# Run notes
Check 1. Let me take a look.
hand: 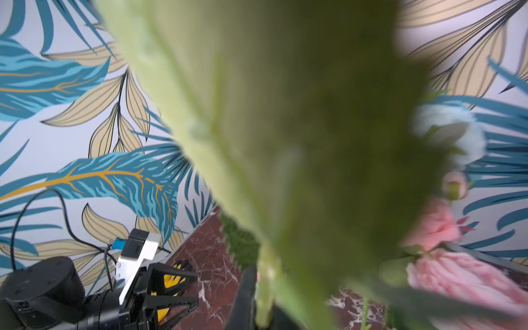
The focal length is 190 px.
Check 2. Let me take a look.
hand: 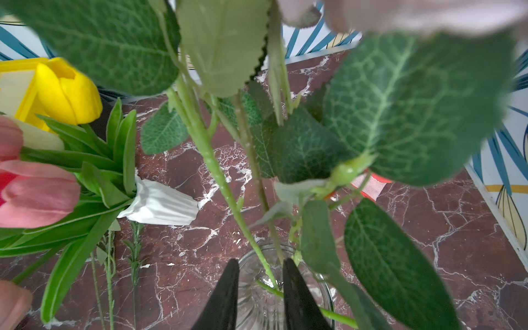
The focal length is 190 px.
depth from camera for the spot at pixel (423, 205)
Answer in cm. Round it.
38 centimeters.
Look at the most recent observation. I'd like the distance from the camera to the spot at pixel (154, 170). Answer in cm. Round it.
45 centimeters.
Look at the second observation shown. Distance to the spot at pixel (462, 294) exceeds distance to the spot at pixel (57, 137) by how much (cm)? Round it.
17 centimeters.
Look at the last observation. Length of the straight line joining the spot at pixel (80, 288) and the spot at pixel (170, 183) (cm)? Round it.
26 centimeters.
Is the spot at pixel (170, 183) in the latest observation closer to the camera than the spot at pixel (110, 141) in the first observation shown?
Yes.
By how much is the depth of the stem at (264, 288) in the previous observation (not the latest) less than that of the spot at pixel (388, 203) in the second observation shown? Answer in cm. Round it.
31 centimeters.
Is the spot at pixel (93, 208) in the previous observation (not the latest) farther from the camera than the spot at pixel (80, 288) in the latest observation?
Yes.
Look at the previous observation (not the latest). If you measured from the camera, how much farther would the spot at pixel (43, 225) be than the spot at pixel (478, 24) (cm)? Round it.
18 centimeters.
